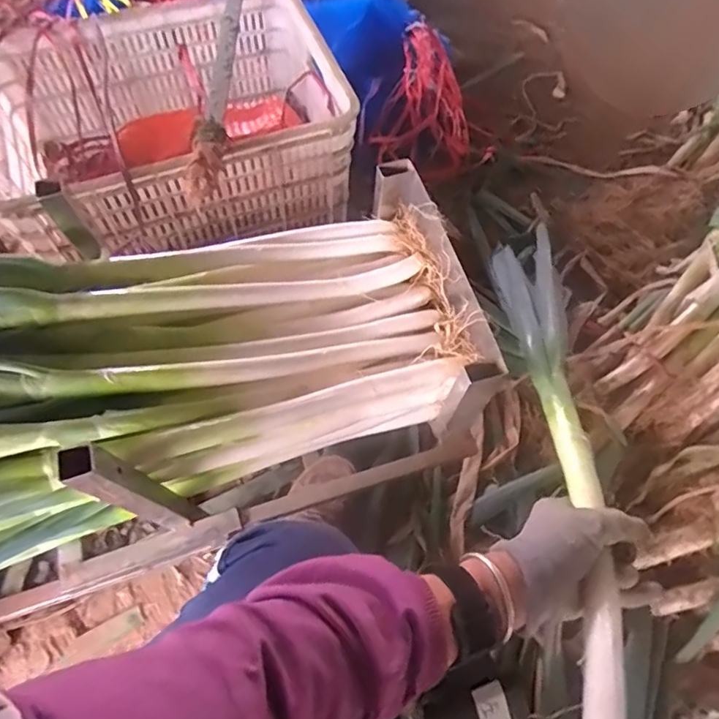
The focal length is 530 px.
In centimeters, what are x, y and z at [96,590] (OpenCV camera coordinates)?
(-27.4, 24.1, 56.4)

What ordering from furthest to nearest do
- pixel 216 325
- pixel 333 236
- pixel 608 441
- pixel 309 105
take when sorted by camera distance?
pixel 309 105
pixel 608 441
pixel 333 236
pixel 216 325

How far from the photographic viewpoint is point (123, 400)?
469 mm

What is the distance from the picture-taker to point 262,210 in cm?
85.8

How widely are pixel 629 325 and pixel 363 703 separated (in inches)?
28.51

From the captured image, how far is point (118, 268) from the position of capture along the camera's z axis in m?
0.54

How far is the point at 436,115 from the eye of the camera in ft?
3.51

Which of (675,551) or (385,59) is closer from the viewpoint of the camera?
(675,551)

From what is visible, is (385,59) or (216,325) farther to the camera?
(385,59)

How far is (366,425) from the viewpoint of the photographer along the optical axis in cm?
59.1

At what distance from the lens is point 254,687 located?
261 mm

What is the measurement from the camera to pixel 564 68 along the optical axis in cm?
126.9

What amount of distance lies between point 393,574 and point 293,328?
0.33m

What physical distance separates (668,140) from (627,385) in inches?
24.79

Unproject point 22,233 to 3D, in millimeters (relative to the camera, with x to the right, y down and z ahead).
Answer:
(-428, -160, 673)

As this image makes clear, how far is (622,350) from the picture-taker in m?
0.82

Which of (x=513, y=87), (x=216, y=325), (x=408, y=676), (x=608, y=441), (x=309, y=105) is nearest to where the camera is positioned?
(x=408, y=676)

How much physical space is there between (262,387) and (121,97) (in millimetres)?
687

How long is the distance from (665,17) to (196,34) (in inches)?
51.24

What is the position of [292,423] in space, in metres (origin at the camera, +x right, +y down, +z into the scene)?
(-0.066, 0.063, 0.528)

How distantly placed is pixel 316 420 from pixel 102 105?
63.2 centimetres

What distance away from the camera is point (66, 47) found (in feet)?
2.62

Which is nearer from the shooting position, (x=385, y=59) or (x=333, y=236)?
(x=333, y=236)
